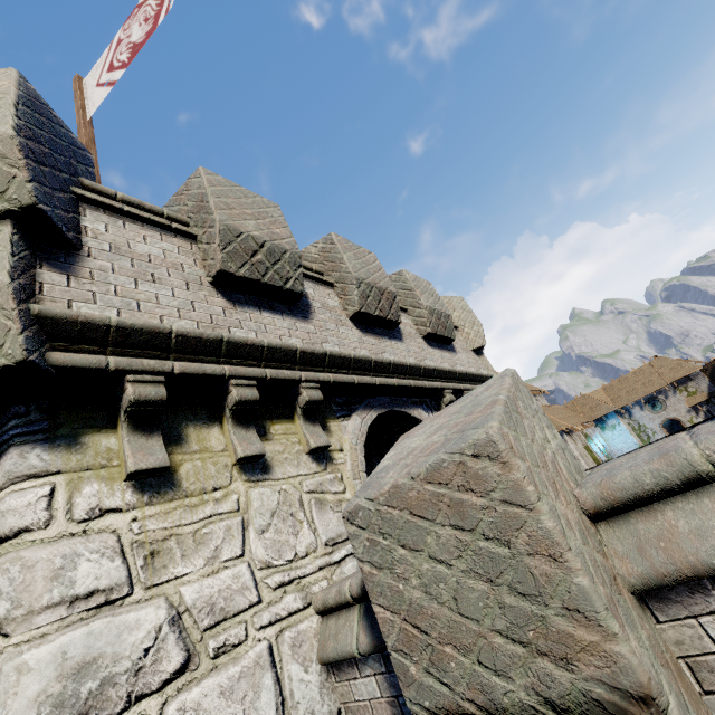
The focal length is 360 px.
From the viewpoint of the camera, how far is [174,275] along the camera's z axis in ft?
13.5

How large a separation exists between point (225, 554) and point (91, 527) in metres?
1.08

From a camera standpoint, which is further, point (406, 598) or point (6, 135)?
point (6, 135)

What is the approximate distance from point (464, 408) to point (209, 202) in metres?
4.03

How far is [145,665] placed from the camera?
2.44 metres

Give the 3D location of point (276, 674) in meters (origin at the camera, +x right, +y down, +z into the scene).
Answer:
(-0.66, 2.59, 2.92)

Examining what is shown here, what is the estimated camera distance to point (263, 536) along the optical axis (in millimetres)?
3514

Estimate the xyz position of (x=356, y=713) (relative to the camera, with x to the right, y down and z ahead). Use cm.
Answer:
(0, 296, 298)

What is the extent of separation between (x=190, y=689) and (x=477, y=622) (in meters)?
2.13

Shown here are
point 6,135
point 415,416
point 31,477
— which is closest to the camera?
point 31,477

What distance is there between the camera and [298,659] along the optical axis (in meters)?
3.09

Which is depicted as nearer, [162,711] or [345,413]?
[162,711]

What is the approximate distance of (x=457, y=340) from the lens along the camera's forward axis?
32.8 ft

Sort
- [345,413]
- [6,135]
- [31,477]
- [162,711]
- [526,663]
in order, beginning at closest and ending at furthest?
[526,663] < [162,711] < [31,477] < [6,135] < [345,413]

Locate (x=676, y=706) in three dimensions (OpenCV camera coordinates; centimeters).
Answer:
(132, 145, 148)

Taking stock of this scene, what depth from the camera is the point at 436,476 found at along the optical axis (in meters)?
2.15

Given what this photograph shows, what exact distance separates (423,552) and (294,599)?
1.92 metres

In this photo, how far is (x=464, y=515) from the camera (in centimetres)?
201

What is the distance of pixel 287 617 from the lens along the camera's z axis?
3.23 metres

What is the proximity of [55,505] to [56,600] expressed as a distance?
63 centimetres

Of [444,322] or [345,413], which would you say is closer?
[345,413]

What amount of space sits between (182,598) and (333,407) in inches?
119

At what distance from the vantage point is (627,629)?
1596 millimetres
